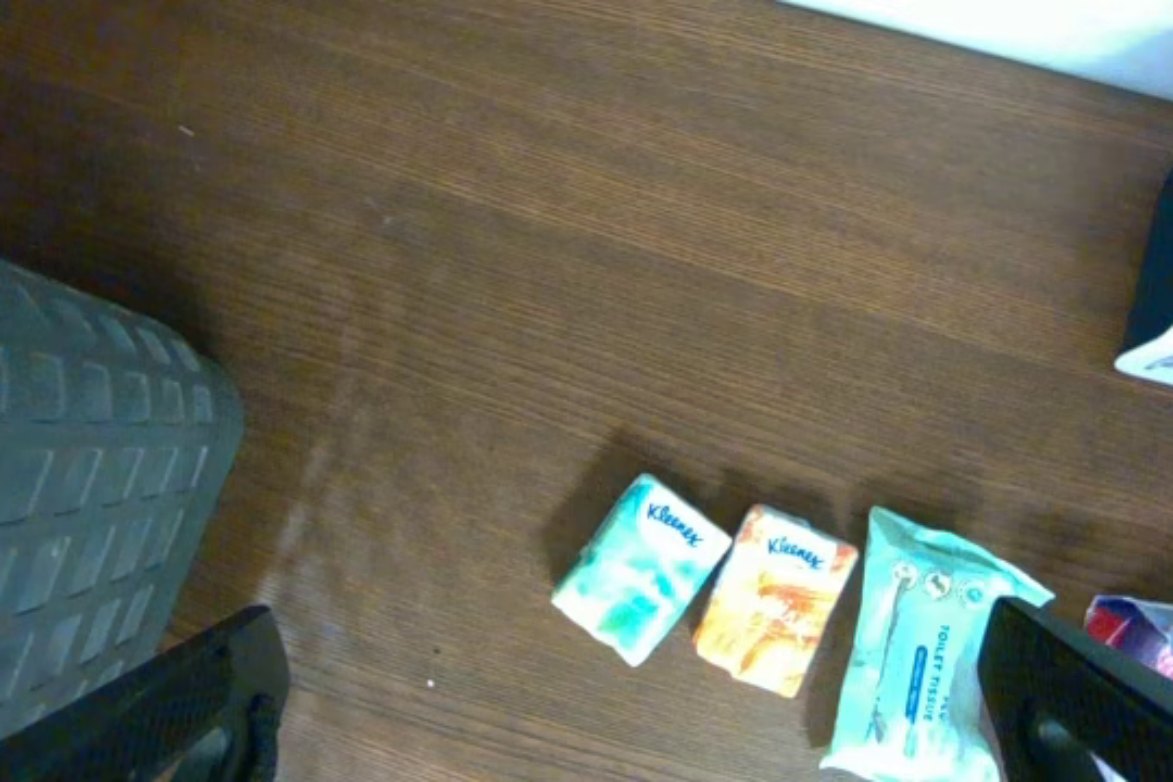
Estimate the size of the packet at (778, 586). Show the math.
Actual span: about 7.7 cm
Edge pixels: (738, 677), (806, 525)
Span in the image = sqrt((806 - 738)^2 + (677 - 525)^2) = 167 px
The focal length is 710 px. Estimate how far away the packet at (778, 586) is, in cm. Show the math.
Distance = focal length * actual span / span in the image = 710 * 7.7 / 167 = 32.7 cm
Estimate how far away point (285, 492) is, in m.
0.369
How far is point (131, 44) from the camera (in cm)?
39.3
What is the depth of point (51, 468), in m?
0.235
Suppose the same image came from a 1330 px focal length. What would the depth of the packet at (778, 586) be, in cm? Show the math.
Distance = focal length * actual span / span in the image = 1330 * 7.7 / 167 = 61.3 cm
